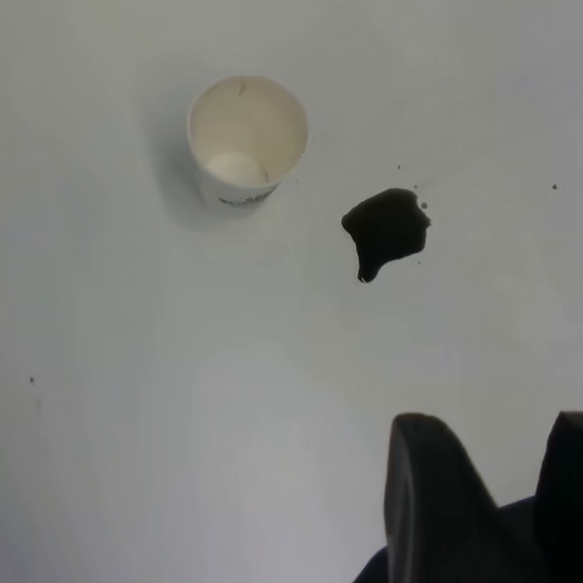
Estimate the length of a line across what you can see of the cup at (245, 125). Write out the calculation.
True size ≈ 8.9 cm
Edges: (229, 77), (268, 194)
Size in pixels = √((268 − 229)² + (194 − 77)²) = 123 px
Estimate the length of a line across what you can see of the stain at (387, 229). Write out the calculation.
True size ≈ 6.9 cm
Edges: (356, 247), (422, 210)
Size in pixels = √((422 − 356)² + (247 − 210)²) = 76 px
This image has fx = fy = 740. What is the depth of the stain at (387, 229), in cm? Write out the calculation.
Depth = focal length × true size / size in pixels = 740 × 6.9 / 76 = 67.2 cm
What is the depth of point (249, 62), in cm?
67.2
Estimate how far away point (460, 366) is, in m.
0.633
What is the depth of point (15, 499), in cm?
58.2
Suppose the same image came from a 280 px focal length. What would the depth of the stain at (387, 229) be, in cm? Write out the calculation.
Depth = focal length × true size / size in pixels = 280 × 6.9 / 76 = 25.4 cm
